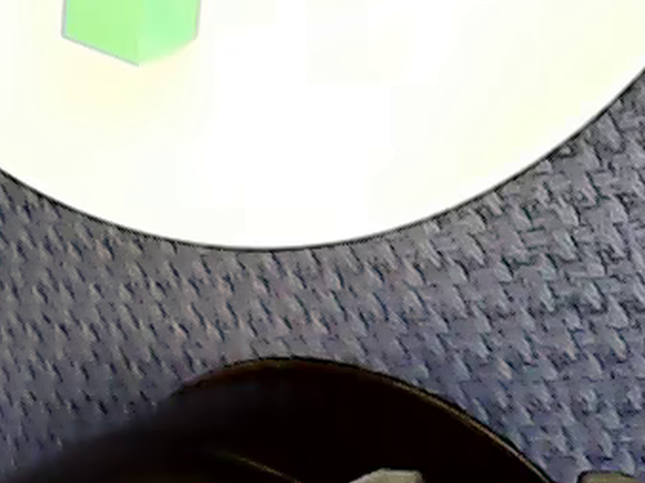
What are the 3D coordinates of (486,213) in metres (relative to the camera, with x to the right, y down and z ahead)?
(0.034, -0.006, 0.216)

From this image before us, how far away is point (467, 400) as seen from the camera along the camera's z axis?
0.229m

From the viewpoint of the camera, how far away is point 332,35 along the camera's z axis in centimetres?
20.9

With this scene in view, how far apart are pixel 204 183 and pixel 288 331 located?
0.137 ft

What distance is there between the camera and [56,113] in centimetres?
23.1

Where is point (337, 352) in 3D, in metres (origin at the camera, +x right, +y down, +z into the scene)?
(0.003, 0.025, 0.238)

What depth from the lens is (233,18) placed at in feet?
0.717

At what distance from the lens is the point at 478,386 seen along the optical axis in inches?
8.95

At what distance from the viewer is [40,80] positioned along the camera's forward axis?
0.232m

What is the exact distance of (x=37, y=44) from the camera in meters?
0.232

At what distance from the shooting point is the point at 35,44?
23.2 centimetres

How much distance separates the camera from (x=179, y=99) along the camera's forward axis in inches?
8.78

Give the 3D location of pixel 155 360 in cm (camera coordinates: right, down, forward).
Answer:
(-4.2, 2.9, 25.6)
